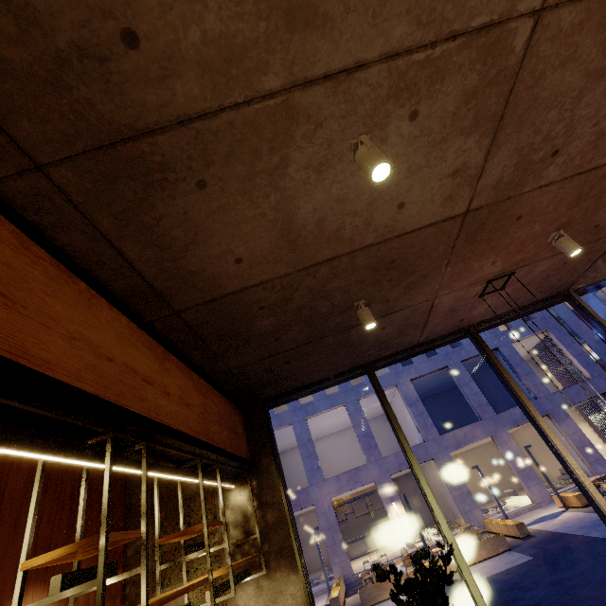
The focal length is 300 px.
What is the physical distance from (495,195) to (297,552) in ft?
16.3

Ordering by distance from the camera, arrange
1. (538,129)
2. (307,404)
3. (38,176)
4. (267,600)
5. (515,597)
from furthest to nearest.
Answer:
(307,404) → (515,597) → (267,600) → (538,129) → (38,176)

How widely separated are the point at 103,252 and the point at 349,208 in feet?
6.21

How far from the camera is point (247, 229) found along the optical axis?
2373 millimetres

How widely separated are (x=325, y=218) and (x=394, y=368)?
71.5 feet

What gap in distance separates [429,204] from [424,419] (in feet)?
68.3

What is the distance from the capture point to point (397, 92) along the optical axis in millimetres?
1902

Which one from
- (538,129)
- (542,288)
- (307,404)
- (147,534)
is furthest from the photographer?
(307,404)

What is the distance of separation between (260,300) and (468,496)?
69.1 feet

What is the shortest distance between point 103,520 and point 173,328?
5.35 ft

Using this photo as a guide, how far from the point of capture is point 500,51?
190 cm

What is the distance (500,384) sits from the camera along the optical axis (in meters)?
23.5

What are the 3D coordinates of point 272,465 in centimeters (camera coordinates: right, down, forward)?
(-48, 254, 473)

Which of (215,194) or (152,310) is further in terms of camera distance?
(152,310)

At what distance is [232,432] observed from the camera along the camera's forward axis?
4.39 meters

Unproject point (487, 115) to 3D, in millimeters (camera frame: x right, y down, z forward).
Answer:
(1355, -1375, 2229)

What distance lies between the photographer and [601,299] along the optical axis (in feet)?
114

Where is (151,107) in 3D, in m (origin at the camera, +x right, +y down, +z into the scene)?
(-0.79, -1.02, 1.58)

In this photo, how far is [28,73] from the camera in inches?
53.3

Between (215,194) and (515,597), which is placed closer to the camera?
(215,194)

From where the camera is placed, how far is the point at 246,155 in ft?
6.32

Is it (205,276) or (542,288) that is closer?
(205,276)

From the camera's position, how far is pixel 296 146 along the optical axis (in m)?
1.98
